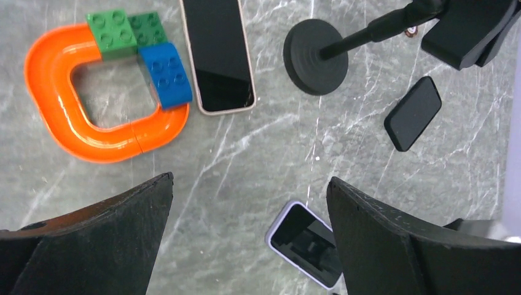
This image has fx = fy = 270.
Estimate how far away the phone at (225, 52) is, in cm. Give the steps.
Real span ≈ 7.5 cm
Edge pixels: (190, 59), (248, 49)
Apparent span = √((248 − 190)² + (59 − 49)²) = 59 px
Depth = focal length × real span / apparent span = 270 × 7.5 / 59 = 34.3 cm
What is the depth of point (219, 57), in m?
0.321
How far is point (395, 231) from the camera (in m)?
0.075
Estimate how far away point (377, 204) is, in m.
0.100
